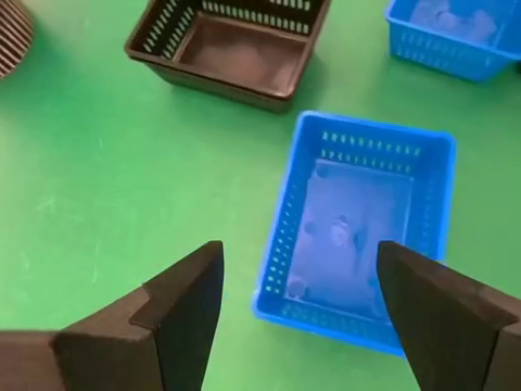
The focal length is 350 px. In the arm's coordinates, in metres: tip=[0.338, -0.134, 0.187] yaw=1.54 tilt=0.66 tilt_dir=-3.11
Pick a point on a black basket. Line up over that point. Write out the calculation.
Black basket: pixel (227, 48)
Spot straight below the gripper: (293, 292)
Offset right in the picture: about -0.061 m
Offset up in the picture: about 0.241 m
Picture right, in the arm's axes = (cos(yaw), sin(yaw)) = (cos(1.54), sin(1.54)) = (0.031, 1.000)
Picture up, in the arm's axes = (-sin(yaw), cos(yaw)) = (-1.000, 0.031)
Move = offset right * picture right + offset up * picture up = -0.061 * (0.031, 1.000) + 0.241 * (-1.000, 0.031) = (-0.243, -0.054) m
Target = tip + move = (0.338, -0.134) + (-0.243, -0.054) = (0.095, -0.188) m
Length of the move = sqrt((-0.243)^2 + (-0.054)^2) = 0.249 m
Lined up already (within 0.02 m)? 0.249 >= 0.02, so no
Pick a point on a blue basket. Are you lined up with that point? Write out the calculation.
Blue basket: pixel (367, 188)
Spot straight below the gripper: (293, 292)
Offset right in the picture: about 0.065 m
Offset up in the picture: about 0.085 m
Picture right, in the arm's axes = (cos(yaw), sin(yaw)) = (cos(1.54), sin(1.54)) = (0.031, 1.000)
Picture up, in the arm's axes = (-sin(yaw), cos(yaw)) = (-1.000, 0.031)
Move = offset right * picture right + offset up * picture up = 0.065 * (0.031, 1.000) + 0.085 * (-1.000, 0.031) = (-0.083, 0.068) m
Target = tip + move = (0.338, -0.134) + (-0.083, 0.068) = (0.255, -0.066) m
Length of the move = sqrt((-0.083)^2 + 0.068^2) = 0.107 m
Lined up (within 0.02 m)? 0.107 >= 0.02, so no
